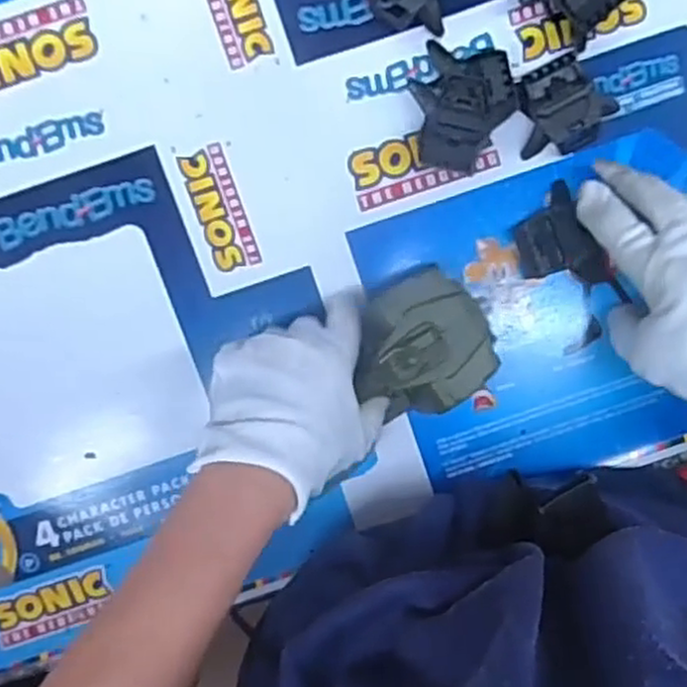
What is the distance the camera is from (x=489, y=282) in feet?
1.67

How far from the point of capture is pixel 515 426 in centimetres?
51.3

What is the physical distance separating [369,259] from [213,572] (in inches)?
9.56

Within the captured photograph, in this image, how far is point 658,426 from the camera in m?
0.50

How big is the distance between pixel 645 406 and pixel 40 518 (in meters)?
0.43

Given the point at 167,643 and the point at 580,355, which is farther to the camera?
the point at 580,355

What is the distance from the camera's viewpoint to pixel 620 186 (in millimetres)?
458

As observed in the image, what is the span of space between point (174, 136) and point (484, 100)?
19.9 cm

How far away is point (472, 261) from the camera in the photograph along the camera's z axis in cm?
50.8

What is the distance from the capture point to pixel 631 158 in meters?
0.50

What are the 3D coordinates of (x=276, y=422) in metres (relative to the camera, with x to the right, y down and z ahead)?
(-0.033, 0.041, 0.384)

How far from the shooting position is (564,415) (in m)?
0.51

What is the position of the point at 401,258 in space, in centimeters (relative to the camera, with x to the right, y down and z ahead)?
(4.0, -5.5, 51.3)

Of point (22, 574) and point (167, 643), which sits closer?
point (167, 643)

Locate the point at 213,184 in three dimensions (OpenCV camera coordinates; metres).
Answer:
(-0.082, -0.101, 0.518)

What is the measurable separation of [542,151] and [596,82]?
0.06 meters

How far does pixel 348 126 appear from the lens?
0.51 metres

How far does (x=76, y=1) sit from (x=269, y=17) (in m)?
0.12

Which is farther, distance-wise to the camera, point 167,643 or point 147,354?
point 147,354

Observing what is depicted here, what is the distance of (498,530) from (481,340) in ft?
0.42

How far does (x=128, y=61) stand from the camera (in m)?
0.52
